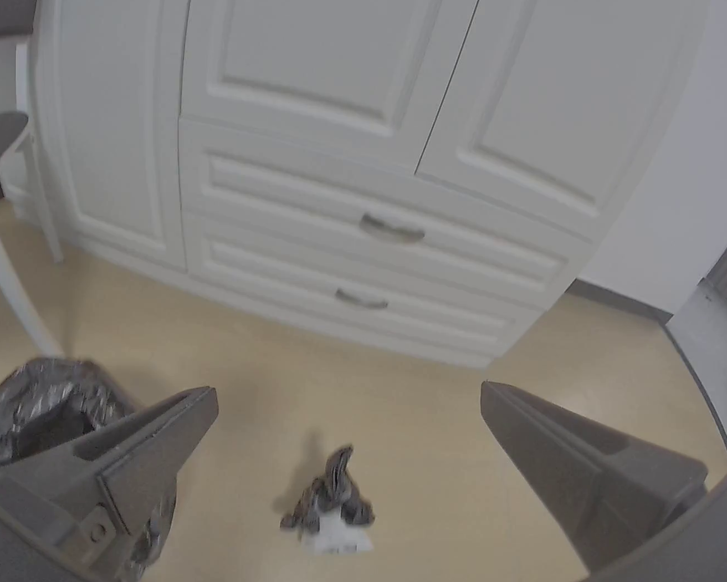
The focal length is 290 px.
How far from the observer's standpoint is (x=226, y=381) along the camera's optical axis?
55.1cm

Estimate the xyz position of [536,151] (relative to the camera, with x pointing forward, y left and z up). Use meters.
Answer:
(0.372, -0.270, 0.204)

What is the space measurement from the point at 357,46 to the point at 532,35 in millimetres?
242

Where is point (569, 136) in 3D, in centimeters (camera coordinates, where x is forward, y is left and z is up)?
(34.9, -32.4, 22.3)

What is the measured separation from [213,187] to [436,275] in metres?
0.443

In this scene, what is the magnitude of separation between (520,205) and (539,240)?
0.088 metres

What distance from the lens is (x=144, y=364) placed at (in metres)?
0.501

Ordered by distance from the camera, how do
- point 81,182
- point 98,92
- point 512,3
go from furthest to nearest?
point 81,182
point 98,92
point 512,3

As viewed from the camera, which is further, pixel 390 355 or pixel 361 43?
pixel 390 355

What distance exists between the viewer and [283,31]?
0.920 feet

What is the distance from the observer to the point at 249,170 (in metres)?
0.423

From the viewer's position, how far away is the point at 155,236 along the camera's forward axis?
537 millimetres

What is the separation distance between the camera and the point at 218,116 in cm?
36.1

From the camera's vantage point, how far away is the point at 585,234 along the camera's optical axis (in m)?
0.458

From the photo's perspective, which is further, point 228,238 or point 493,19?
point 228,238

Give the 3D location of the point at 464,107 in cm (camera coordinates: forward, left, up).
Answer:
(34.2, -14.6, 25.1)

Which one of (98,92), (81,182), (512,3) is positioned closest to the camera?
(512,3)

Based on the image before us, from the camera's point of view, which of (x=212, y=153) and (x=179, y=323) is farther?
(x=179, y=323)

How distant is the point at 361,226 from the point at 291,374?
0.354 m

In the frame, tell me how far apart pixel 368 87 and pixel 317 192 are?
18.2cm

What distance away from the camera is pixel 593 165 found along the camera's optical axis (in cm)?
37.3

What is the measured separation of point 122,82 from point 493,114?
0.616m

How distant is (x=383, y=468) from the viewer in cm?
52.6
